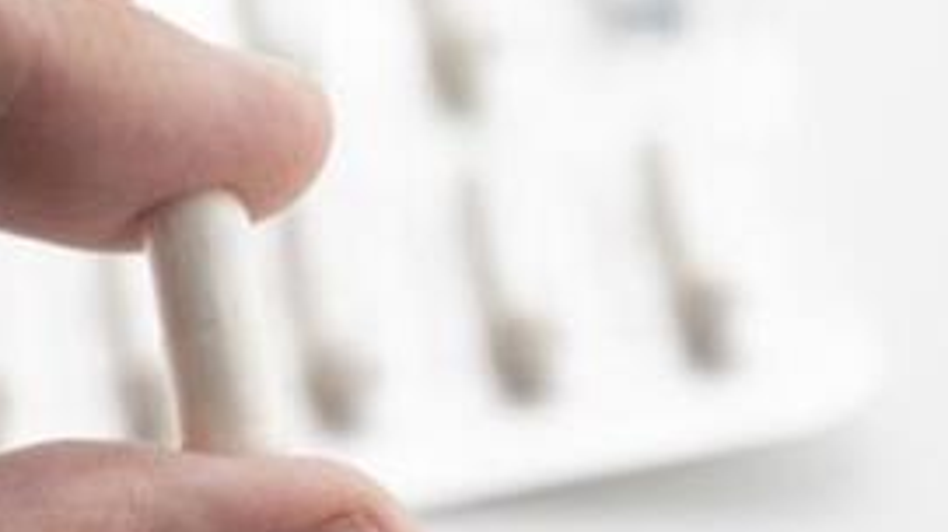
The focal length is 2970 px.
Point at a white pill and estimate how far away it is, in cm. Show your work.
Position in the image: (215, 323)
Endpoints: (194, 197), (232, 453)
Span in the image = √((232 - 194)² + (453 - 197)²) = 259 px
True span ≈ 1.6 cm
Depth = focal length · true span / span in the image = 2970 · 1.6 / 259 = 18.3 cm
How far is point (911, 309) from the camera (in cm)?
26.1
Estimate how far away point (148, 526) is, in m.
0.172
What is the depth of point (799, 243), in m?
0.264
